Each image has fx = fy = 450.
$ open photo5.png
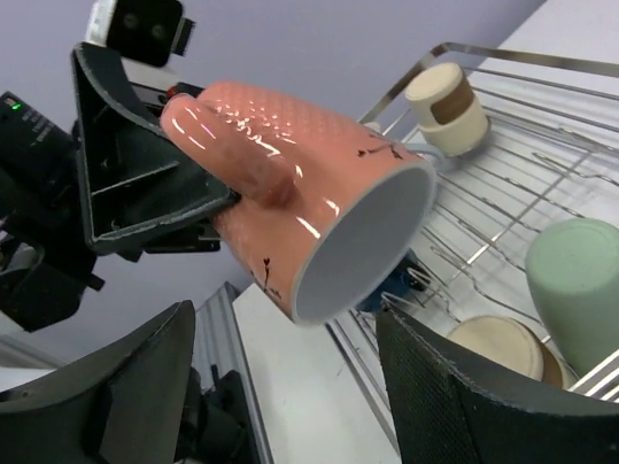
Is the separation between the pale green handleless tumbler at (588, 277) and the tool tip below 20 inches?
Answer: yes
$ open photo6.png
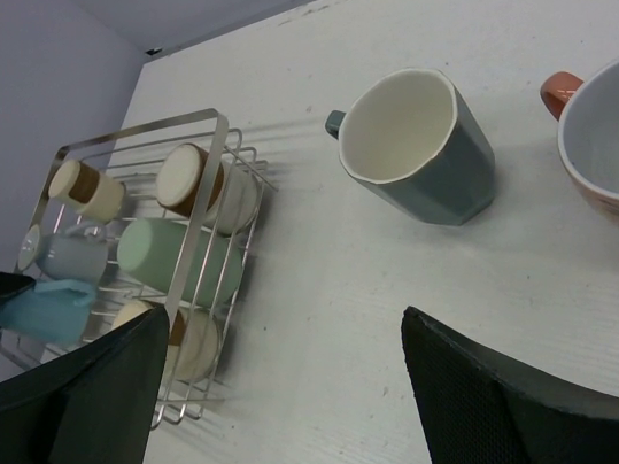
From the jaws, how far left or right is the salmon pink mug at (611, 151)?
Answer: 8 inches right
